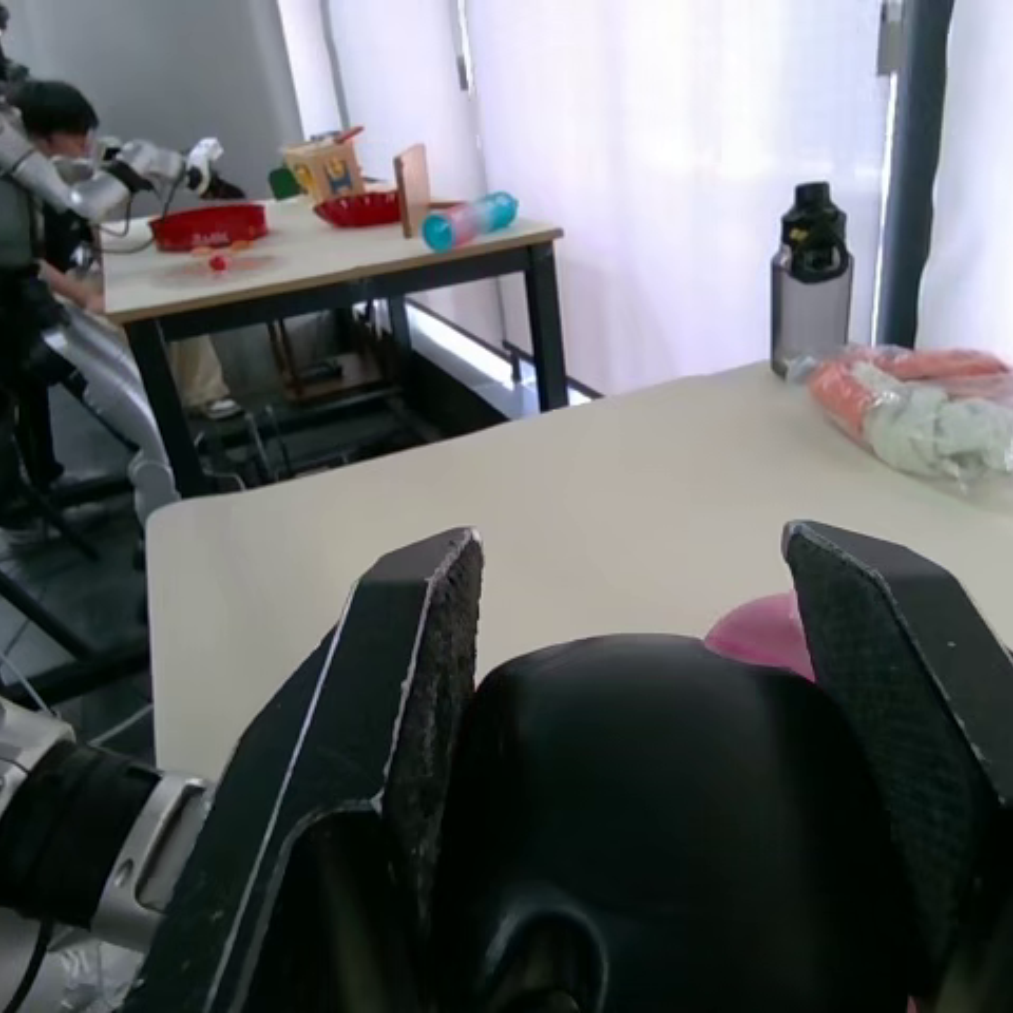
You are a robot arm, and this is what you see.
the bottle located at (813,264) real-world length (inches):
7.3
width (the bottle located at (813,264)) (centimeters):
8.4
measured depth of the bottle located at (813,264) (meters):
0.885
